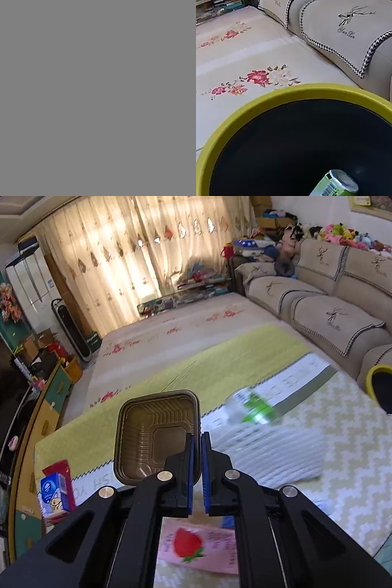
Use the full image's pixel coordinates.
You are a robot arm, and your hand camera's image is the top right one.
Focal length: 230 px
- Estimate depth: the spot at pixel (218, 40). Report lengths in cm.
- 161.2cm
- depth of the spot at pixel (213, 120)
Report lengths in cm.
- 94.2cm
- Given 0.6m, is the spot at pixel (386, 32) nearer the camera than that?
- nope
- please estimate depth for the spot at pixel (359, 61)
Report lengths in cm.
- 84.5cm
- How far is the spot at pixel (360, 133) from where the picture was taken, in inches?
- 10.4in
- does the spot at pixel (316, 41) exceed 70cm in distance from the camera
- yep
